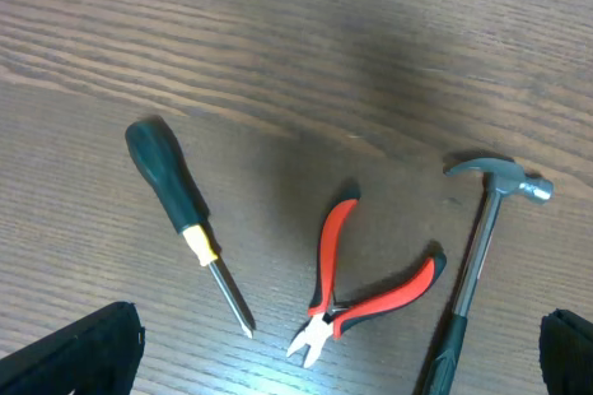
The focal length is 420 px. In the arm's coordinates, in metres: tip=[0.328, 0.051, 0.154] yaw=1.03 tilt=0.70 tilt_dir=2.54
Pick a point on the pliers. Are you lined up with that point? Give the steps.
Pliers: pixel (331, 320)
Where the gripper would land, going straight down: (327, 301)
Gap right in the image ≈ 0.002 m
Gap up in the image ≈ -0.011 m
Image right, in the arm's axes = (cos(yaw), sin(yaw)) = (cos(1.03), sin(1.03)) = (0.515, 0.857)
Image up, in the arm's axes = (-sin(yaw), cos(yaw)) = (-0.857, 0.515)
Move = gap right · image right + gap up · image up = 0.002 · (0.515, 0.857) + (-0.011) · (-0.857, 0.515) = (0.010, -0.004) m
Goal = tip + move = (0.328, 0.051) + (0.010, -0.004) = (0.338, 0.047) m
Distance to move = √(0.010² + (-0.004)²) = 0.011 m
Lined up (within 0.02 m)? 0.011 < 0.02, so yes
